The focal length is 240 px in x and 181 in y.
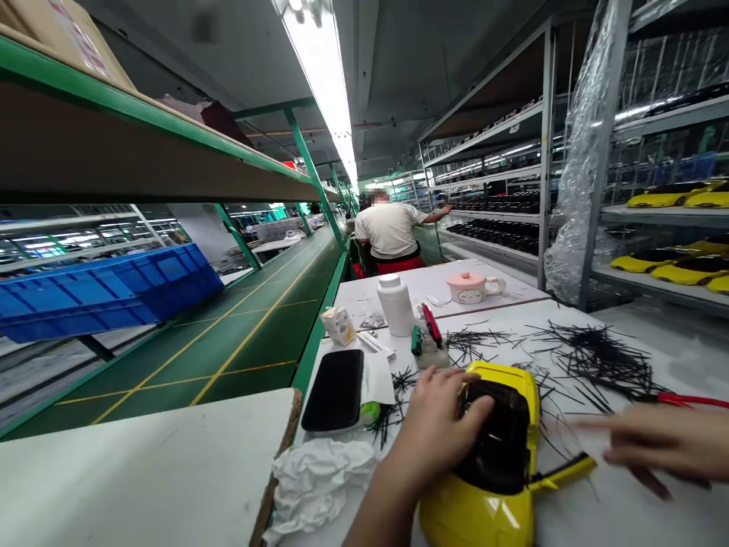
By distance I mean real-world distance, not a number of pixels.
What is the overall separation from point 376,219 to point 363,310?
48.74 inches

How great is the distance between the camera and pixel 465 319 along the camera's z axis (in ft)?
1.894

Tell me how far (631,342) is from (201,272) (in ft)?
5.169

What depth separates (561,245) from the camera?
0.812 m

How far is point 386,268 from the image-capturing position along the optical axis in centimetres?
184.3

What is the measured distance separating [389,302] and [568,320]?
0.380 metres

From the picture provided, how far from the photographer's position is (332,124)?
1.459m

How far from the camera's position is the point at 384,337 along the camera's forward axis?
0.558 meters

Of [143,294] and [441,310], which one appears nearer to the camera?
[441,310]

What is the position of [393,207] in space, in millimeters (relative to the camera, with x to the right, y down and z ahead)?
(217, -649, 1791)

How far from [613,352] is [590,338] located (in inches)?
1.75

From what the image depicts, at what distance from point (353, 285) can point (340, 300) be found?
165 millimetres

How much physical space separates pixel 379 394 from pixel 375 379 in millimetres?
35

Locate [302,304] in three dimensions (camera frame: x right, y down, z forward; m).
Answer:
(-0.223, 0.150, 0.898)

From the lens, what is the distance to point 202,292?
130.0cm

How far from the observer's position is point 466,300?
0.632m

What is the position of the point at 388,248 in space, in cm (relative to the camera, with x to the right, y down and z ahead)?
(18.1, -24.7, 178.7)

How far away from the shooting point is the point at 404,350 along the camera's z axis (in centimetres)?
49.9

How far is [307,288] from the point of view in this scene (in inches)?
42.86
